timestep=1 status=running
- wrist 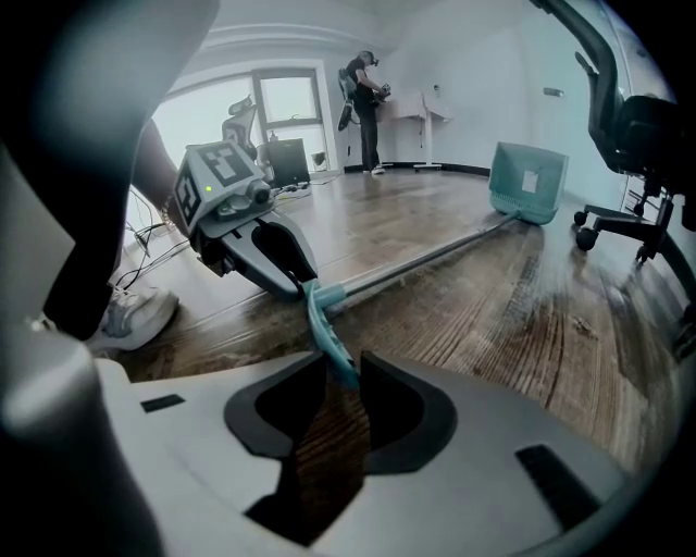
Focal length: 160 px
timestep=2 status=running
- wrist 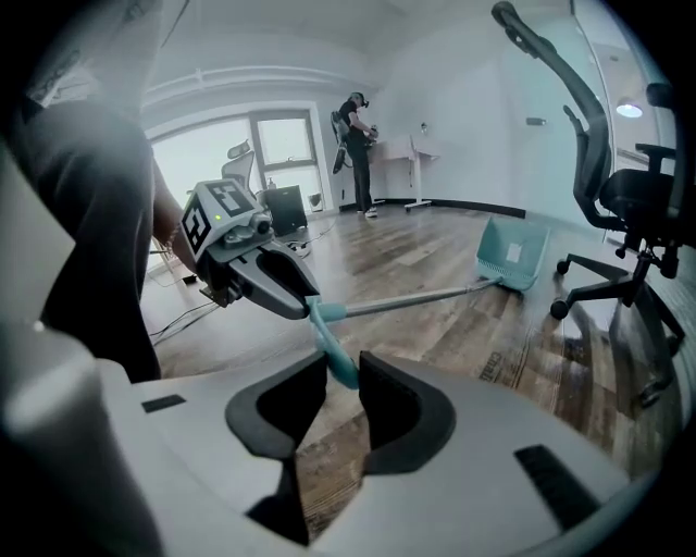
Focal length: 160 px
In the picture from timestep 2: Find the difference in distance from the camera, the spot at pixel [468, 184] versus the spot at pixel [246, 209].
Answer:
145.0 cm
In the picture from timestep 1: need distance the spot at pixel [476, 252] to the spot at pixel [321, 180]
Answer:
199.4 cm
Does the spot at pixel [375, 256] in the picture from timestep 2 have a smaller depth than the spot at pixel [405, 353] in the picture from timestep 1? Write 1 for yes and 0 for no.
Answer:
0
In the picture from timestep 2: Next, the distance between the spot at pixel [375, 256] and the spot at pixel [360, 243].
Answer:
25.9 cm
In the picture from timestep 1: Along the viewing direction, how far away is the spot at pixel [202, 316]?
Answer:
19.0 cm
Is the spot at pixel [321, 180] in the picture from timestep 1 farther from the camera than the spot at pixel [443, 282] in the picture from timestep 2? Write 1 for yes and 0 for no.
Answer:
1
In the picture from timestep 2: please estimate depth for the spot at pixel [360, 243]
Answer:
107.7 cm
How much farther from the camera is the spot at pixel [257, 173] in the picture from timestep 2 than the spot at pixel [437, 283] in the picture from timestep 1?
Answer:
182.9 cm
